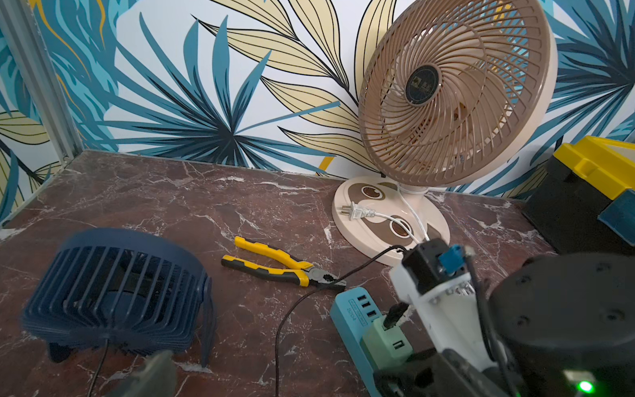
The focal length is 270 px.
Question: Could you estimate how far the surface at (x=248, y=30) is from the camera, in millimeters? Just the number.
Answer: 454

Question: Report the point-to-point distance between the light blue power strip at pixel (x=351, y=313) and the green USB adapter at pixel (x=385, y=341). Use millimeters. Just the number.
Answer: 71

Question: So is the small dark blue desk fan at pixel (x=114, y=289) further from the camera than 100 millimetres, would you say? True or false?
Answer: True.

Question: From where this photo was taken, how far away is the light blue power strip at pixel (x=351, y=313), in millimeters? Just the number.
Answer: 330

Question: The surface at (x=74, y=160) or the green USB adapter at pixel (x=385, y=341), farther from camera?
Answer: surface at (x=74, y=160)

